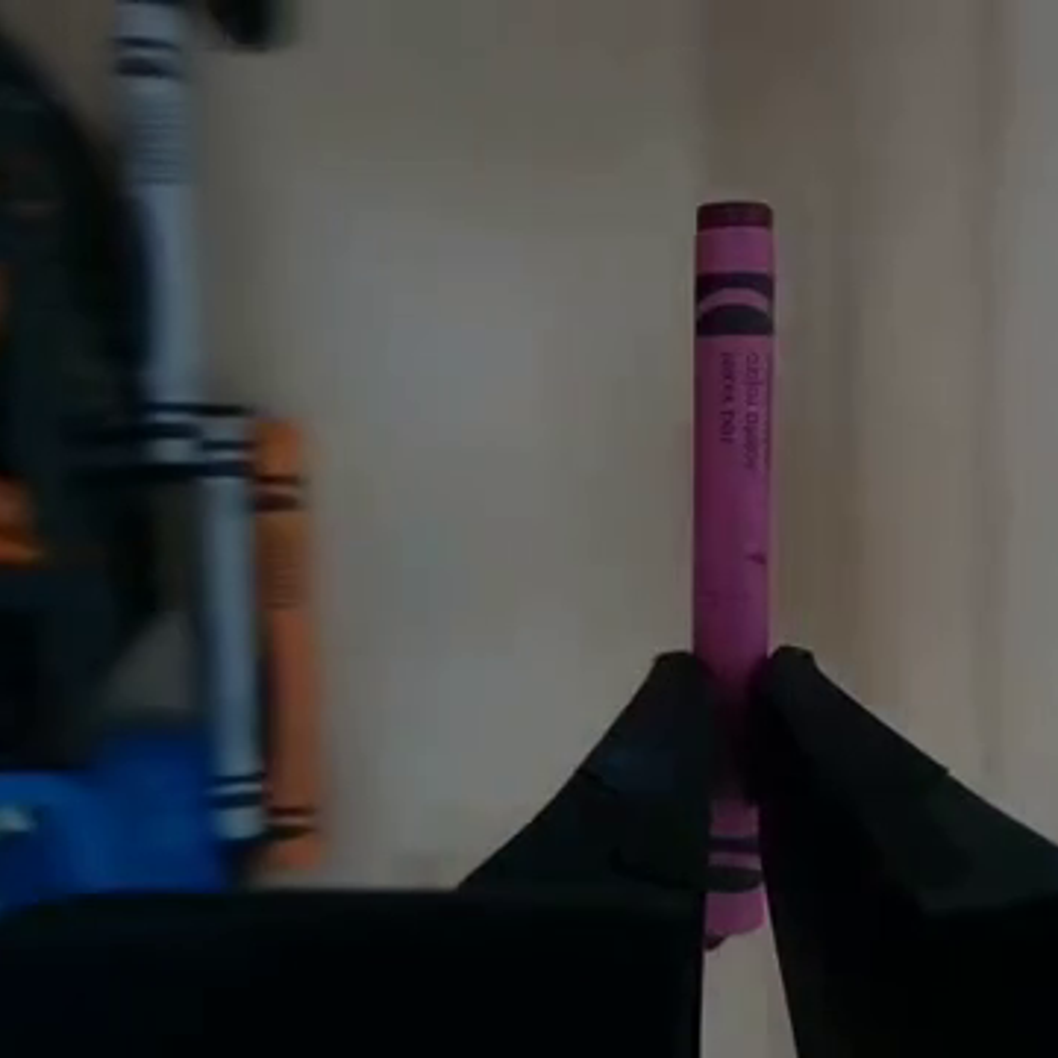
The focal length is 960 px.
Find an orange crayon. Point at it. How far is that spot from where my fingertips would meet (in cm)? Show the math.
Where the fingertips would meet: pixel (729, 696), depth ≈ 10.9 cm
Orange crayon: pixel (283, 524), depth ≈ 16.6 cm
Ahead = object depth - fingertip depth = 16.6 - 10.9 = 5.7 cm
Right of the fingertips ≈ -7.2 cm
Down from the fingertips ≈ -2.0 cm
Total distance = √(ahead² + right² + down²) = √(5.7² + (-7.2)² + (-2.0)²) = 9.4 cm
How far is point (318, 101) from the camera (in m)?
0.165
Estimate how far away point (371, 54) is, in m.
0.164
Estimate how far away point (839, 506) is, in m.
0.172
